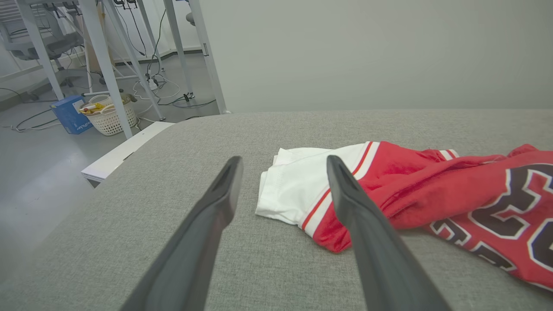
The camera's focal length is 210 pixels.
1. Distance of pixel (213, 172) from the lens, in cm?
Maybe 27.4 centimetres.
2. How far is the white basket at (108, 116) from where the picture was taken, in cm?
Around 105.2 centimetres.
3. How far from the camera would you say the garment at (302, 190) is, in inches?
It's roughly 8.2 inches from the lens.
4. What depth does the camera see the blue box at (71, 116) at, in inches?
It's about 44.7 inches away.
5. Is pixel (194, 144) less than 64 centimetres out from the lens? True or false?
True
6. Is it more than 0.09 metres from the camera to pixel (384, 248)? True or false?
False
